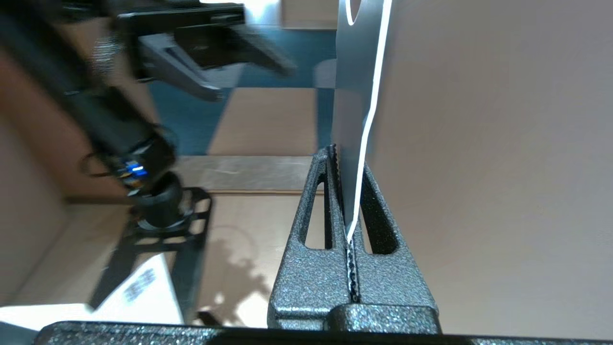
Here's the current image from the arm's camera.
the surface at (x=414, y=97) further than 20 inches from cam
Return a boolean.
True
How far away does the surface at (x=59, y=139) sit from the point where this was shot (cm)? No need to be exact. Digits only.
109
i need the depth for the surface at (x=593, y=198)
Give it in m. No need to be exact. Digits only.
0.27
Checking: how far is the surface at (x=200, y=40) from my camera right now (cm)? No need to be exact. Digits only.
28
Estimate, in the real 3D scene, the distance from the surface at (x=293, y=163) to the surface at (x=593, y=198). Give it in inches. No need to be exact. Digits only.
49
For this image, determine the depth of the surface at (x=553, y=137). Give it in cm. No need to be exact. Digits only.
31
